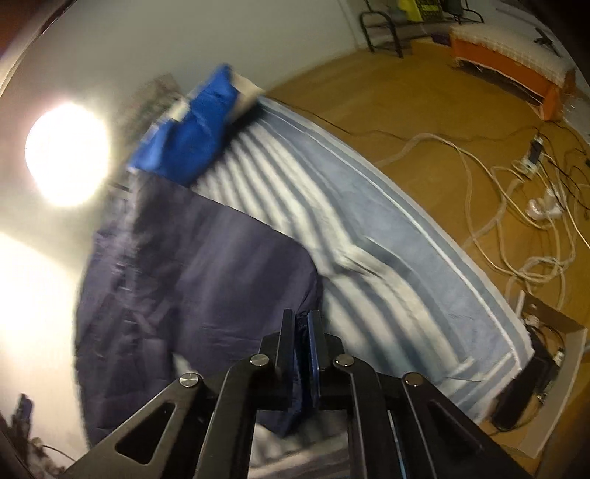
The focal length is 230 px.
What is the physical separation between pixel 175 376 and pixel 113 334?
0.585 ft

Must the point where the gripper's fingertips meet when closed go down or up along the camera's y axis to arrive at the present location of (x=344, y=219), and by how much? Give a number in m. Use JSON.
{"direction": "up", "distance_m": 0.069}

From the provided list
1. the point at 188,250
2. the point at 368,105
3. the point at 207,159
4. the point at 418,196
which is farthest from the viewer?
the point at 368,105

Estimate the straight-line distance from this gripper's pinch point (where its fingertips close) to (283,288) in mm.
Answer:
68

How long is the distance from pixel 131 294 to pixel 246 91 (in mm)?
395

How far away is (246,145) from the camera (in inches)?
14.29

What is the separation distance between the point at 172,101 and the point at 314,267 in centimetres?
123.7

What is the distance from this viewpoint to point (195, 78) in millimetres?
1145

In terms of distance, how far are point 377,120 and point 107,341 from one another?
1045mm

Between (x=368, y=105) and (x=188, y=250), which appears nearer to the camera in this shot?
(x=188, y=250)

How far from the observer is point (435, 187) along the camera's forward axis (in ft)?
1.747

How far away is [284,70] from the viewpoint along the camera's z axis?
4.427ft

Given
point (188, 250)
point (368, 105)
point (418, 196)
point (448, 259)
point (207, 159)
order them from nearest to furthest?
point (448, 259) → point (188, 250) → point (207, 159) → point (418, 196) → point (368, 105)

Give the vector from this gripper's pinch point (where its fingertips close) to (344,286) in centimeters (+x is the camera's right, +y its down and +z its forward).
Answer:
(4.0, -0.8, 5.7)

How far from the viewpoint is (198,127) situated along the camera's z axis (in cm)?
34.7

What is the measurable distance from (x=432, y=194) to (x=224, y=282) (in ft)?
1.876

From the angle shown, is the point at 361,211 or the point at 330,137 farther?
the point at 330,137

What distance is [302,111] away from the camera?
3.314ft

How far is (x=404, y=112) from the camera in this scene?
2.348ft

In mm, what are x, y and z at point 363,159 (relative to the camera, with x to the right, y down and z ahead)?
(86, -118, 266)

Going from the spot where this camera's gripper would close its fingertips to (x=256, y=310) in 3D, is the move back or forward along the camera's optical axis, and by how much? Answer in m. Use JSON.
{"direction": "forward", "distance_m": 0.067}

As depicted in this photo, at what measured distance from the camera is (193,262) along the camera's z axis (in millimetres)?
265

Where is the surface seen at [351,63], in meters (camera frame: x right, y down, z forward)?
(0.391, -1.305, 1.149)

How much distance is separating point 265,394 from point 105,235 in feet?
2.550

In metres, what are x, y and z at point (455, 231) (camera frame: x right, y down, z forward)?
(0.395, -0.052, 0.461)

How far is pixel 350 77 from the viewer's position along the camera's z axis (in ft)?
3.403

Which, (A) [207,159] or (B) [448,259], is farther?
(A) [207,159]
